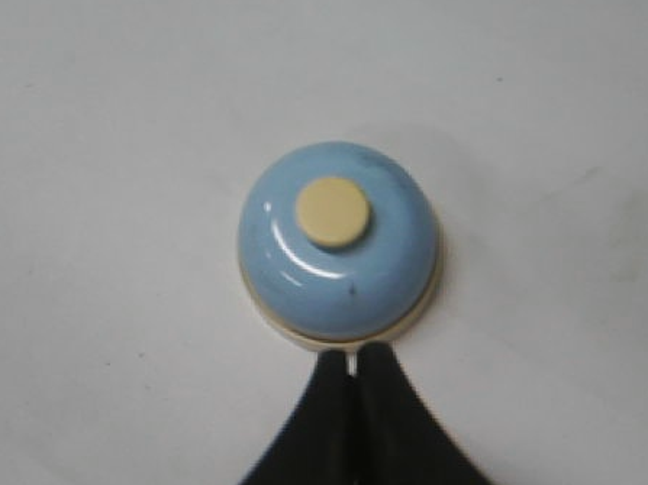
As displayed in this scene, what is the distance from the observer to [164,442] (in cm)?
22.3

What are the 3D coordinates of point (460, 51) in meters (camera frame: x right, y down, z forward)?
(0.051, -0.071, 0.261)

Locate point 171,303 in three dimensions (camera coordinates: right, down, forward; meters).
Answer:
(-0.050, 0.020, 0.237)

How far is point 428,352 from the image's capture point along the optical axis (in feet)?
0.746

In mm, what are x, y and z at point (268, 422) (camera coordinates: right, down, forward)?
(-17, 55, 223)

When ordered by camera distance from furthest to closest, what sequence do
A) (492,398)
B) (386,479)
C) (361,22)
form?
(361,22), (492,398), (386,479)

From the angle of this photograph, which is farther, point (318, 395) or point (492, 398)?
point (492, 398)

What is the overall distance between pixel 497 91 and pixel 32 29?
176 mm

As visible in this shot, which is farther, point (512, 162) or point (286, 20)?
point (286, 20)

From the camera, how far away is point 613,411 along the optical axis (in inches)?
8.64

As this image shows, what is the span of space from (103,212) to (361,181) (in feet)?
0.316

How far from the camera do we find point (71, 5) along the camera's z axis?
27.6cm

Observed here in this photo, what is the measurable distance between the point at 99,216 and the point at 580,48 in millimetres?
183

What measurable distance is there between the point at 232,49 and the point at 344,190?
0.096 meters

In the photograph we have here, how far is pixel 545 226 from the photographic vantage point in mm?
238

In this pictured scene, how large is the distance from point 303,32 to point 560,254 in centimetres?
12.4

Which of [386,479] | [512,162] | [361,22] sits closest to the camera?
[386,479]

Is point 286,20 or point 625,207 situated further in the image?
point 286,20

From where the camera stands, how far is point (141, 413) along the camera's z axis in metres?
0.226

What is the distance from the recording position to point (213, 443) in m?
0.222

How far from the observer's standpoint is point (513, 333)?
0.228m

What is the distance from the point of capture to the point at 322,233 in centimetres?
19.7

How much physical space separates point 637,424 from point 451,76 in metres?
0.132
